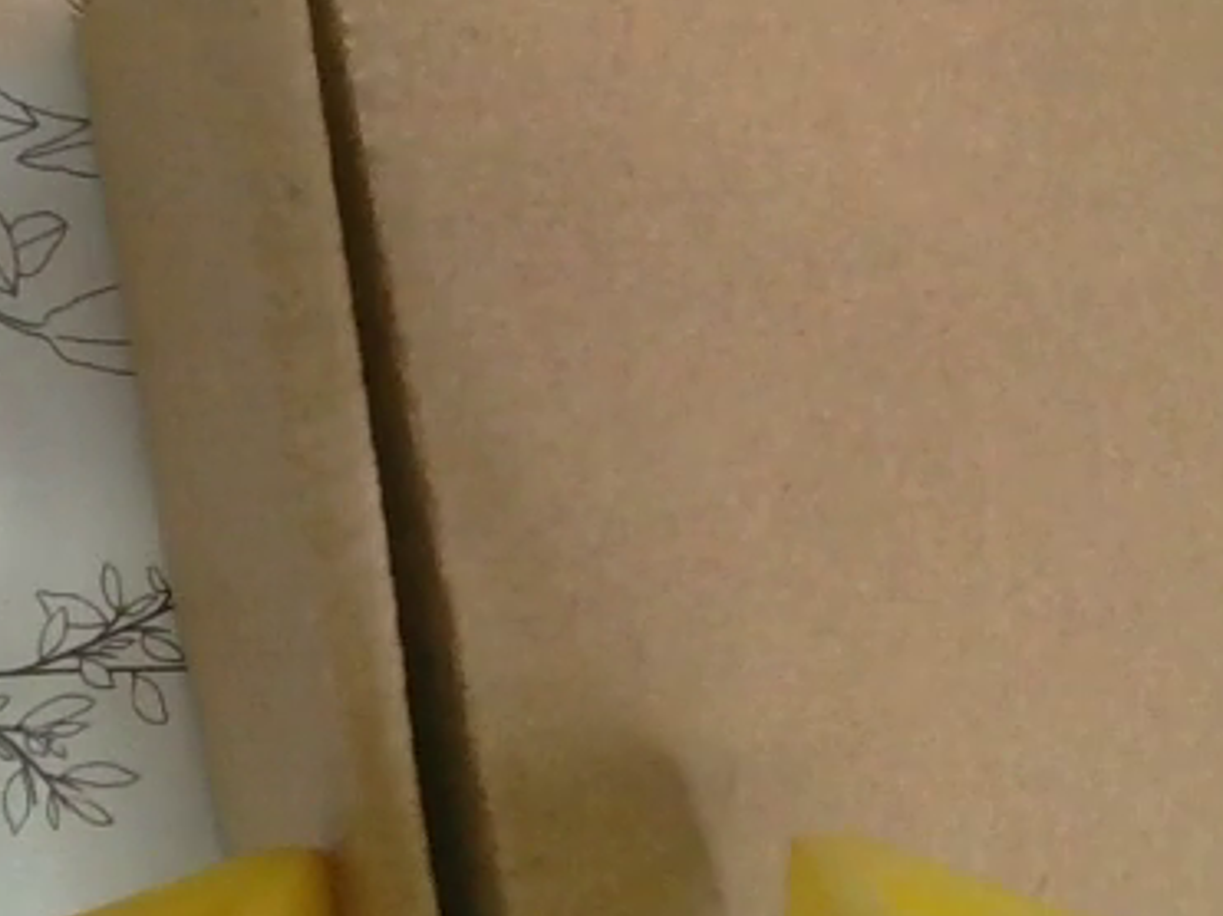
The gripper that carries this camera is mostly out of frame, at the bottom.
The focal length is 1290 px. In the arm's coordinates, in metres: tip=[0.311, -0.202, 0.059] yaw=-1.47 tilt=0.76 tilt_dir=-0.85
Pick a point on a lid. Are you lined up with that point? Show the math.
Lid: pixel (924, 301)
Spot straight below the gripper: (563, 906)
Offset right in the picture ≈ 0.038 m
Offset up in the picture ≈ 0.044 m
Picture right, in the arm's axes = (cos(yaw), sin(yaw)) = (cos(-1.47), sin(-1.47)) = (0.101, -0.995)
Picture up, in the arm's axes = (-sin(yaw), cos(yaw)) = (0.995, 0.101)
Move = offset right × picture right + offset up × picture up = 0.038 × (0.101, -0.995) + 0.044 × (0.995, 0.101) = (0.048, -0.033) m
New position = tip + move = (0.311, -0.202) + (0.048, -0.033) = (0.359, -0.235) m
Length of the move = √(0.048² + (-0.033)²) = 0.058 m
Lined up (within 0.02 m)? 0.058 ≥ 0.02, so no
